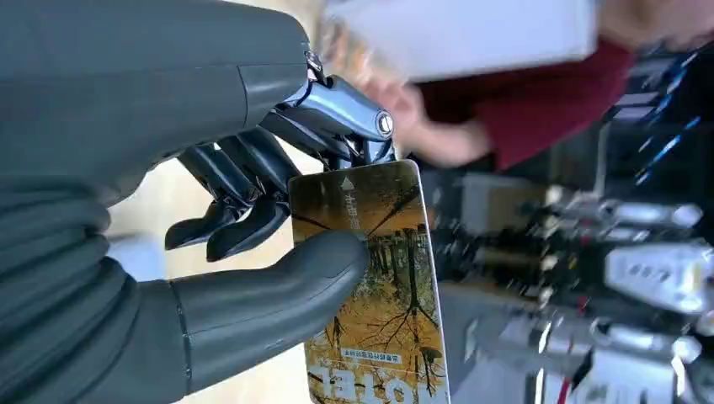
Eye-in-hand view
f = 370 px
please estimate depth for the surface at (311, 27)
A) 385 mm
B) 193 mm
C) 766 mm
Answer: A) 385 mm
